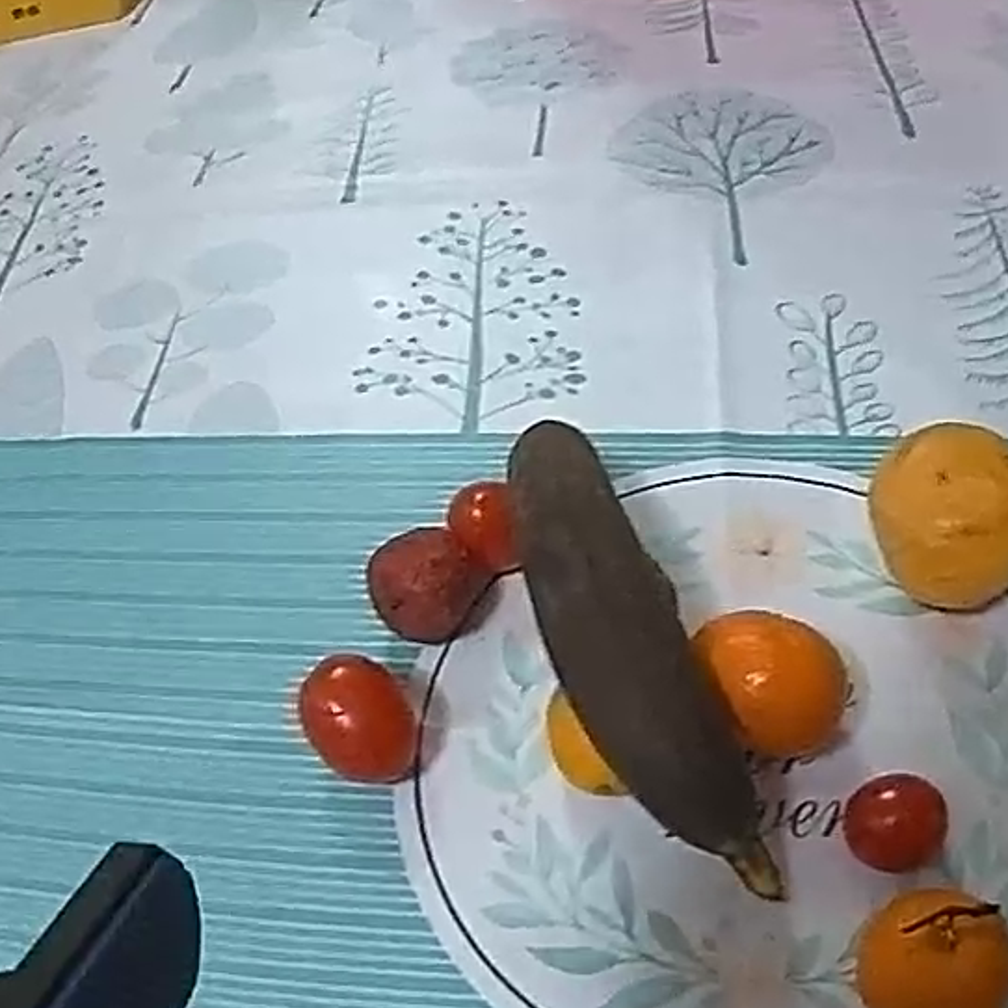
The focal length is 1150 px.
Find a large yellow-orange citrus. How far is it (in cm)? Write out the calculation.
Position in the image: (956, 512)
Edges: (956, 423), (956, 612)
Size in the image = 612 − 423 = 189 px
Real size ≈ 5.4 cm
Distance from the camera = focal length × real size / size in the image = 1150 × 5.4 / 189 = 32.9 cm
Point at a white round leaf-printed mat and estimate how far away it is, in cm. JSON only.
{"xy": [992, 769], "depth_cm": 30.9}
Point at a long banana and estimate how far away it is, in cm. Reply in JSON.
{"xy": [635, 668], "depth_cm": 26.6}
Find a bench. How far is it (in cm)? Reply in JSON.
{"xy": [313, 209], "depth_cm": 45.9}
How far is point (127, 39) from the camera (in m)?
0.564
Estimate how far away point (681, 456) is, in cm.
37.7
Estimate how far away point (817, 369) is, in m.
0.399
